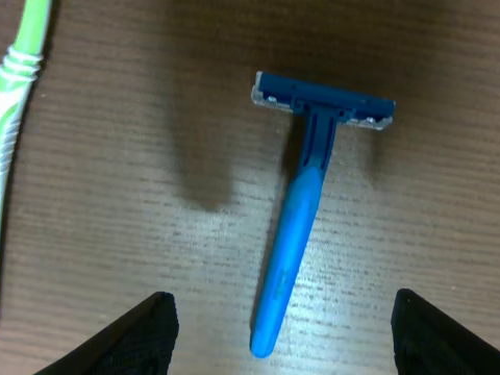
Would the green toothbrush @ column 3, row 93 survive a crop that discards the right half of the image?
Yes.
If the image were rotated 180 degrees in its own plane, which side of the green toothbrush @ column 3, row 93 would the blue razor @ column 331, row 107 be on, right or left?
Left.
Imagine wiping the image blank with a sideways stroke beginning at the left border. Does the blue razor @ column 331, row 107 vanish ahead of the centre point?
No.
